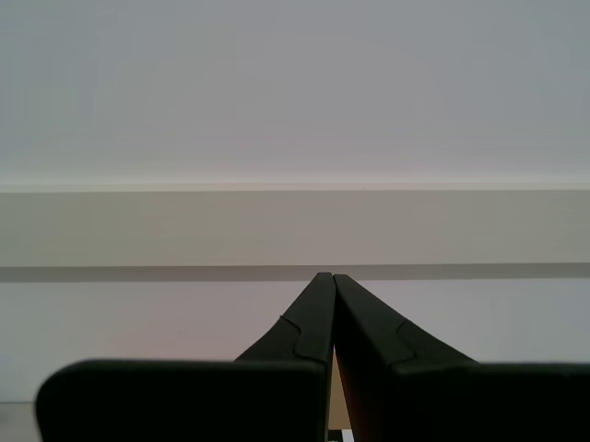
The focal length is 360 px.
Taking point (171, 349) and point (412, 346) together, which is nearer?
point (412, 346)

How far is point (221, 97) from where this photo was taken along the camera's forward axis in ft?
1.246

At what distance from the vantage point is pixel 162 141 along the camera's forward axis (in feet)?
1.301

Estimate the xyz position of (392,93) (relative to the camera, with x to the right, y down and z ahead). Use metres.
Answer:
(0.096, -0.137, 0.377)

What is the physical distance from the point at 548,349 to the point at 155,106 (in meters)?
0.637

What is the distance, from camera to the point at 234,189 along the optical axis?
1.404 ft

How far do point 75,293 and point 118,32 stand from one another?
36.8cm

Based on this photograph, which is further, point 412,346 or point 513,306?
point 513,306

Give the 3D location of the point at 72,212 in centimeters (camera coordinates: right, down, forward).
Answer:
(-28.8, -1.4, 44.7)

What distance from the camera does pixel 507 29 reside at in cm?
35.8

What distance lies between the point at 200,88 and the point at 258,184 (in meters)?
0.122

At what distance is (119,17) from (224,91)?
132mm

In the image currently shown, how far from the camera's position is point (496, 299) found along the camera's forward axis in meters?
0.508

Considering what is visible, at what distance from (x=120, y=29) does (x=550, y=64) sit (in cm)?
45.2

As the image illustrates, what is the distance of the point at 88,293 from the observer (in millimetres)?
523

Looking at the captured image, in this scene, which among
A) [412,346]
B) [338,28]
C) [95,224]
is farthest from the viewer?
[95,224]

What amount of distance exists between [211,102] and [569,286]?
53.6 centimetres

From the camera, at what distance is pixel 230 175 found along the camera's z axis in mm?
418

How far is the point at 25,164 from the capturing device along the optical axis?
1.409 ft

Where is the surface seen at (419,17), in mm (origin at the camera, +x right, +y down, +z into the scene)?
(120, -207, 357)

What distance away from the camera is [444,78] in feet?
1.216

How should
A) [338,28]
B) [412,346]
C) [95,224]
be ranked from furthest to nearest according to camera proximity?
[95,224] > [338,28] > [412,346]
